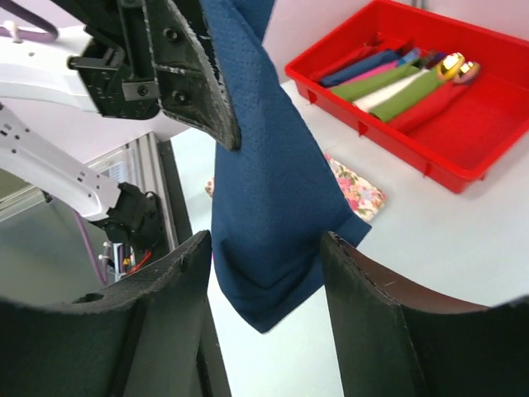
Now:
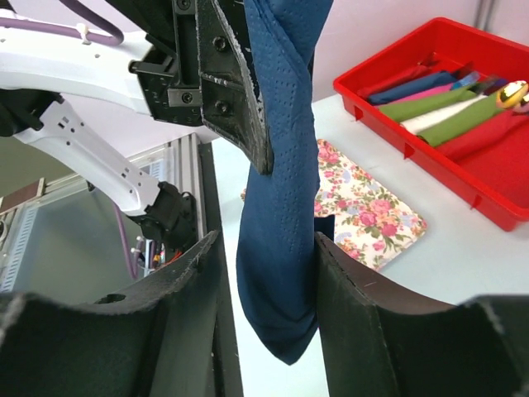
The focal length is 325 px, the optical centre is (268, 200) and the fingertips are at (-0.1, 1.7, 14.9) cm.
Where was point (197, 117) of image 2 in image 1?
[146, 110]
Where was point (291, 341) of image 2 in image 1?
[265, 310]
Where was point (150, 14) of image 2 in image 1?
[88, 6]
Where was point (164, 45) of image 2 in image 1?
[106, 38]
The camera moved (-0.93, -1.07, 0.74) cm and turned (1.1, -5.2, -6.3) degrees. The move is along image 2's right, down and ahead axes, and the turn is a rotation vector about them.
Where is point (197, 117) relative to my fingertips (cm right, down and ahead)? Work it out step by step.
In image 1: (146, 110)
Lens distortion: small
Without the rotation = (146, 110) rotated by (-1.1, 5.2, 6.3) degrees = (189, 108)
Parallax in y = 108 - 117 = -9 px, too small to triangulate
Estimated depth ~ 28.6 cm
Right of the camera = (x - centre x) * depth / focal length = (197 - 268) * 28.6 / 325 = -6.2 cm
Down from the camera = (y - centre y) * depth / focal length = (117 - 200) * 28.6 / 325 = -7.3 cm
From the fingertips = (right, down, depth) - fingertips = (-6.2, -7.3, 28.6) - (-0.1, 1.7, 14.9) = (-6.1, -9.0, 13.7) cm
Is that point where the fingertips would close? no
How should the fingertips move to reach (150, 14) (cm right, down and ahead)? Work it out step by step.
In image 1: (88, 6)
Lens distortion: small
Without the rotation = (88, 6) rotated by (-1.1, 5.2, 6.3) degrees = (147, 6)
Parallax in y = 6 - 14 = -8 px, too small to triangulate
Estimated depth ~ 22.2 cm
Right of the camera ~ -8.2 cm
Down from the camera ~ -12.9 cm
From the fingertips = (right, down, depth) - fingertips = (-8.2, -12.9, 22.2) - (-0.1, 1.7, 14.9) = (-8.1, -14.6, 7.3) cm
Is that point where the fingertips would close? no
